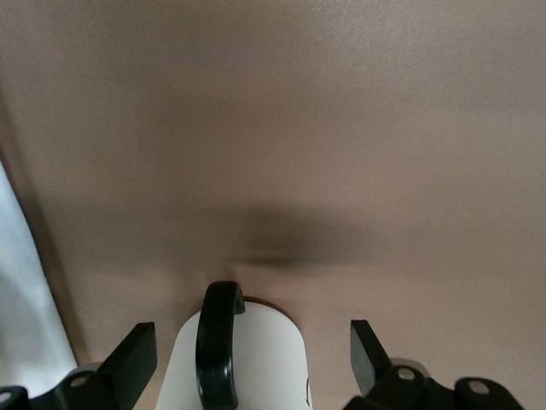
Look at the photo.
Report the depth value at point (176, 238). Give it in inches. Maybe 7.6 in.
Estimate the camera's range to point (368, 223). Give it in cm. Roughly 19.0 cm.
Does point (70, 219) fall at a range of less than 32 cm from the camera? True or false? True.
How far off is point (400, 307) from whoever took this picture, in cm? Its depth is about 22.0 cm.
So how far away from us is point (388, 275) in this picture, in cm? That's 20.7 cm.
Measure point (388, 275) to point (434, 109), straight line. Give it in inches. The distance is about 4.0 in.
